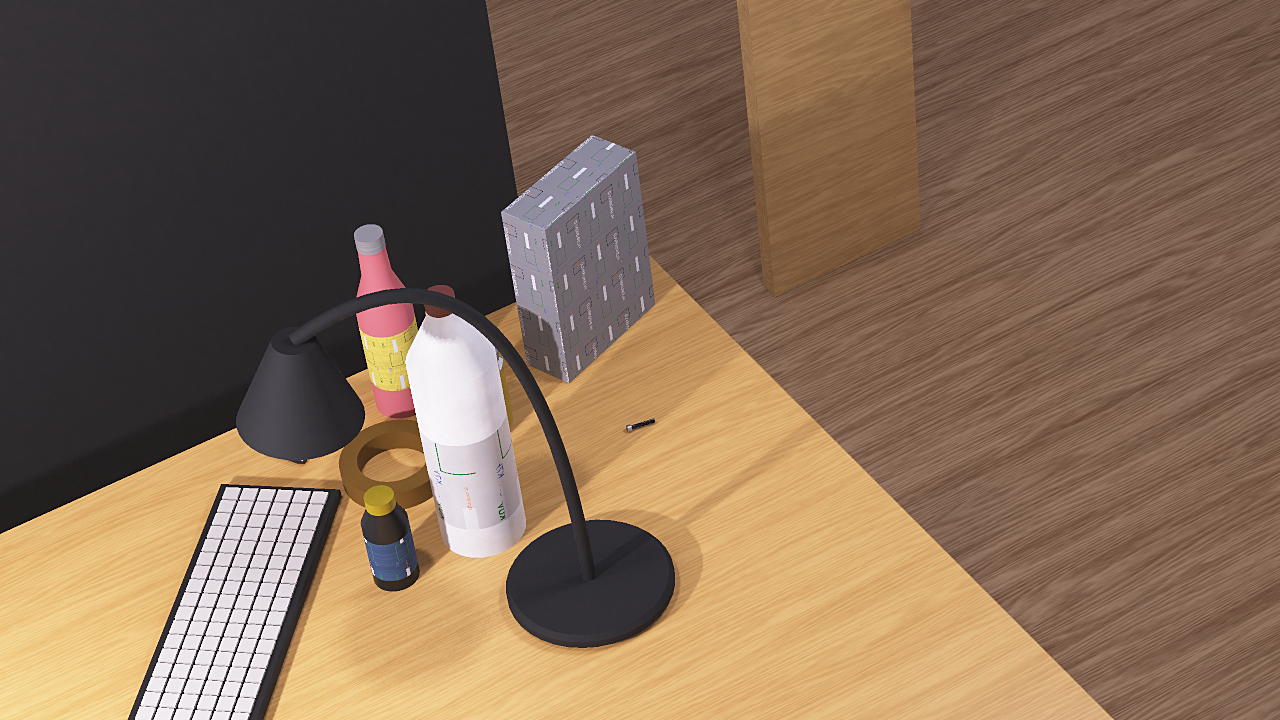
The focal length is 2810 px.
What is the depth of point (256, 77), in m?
3.240
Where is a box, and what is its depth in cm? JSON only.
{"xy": [579, 257], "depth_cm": 295.9}
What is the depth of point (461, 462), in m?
2.757
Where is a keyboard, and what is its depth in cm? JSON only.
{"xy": [238, 605], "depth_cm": 280.4}
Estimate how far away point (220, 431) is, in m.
3.503
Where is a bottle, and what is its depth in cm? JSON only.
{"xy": [465, 434], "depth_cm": 273.3}
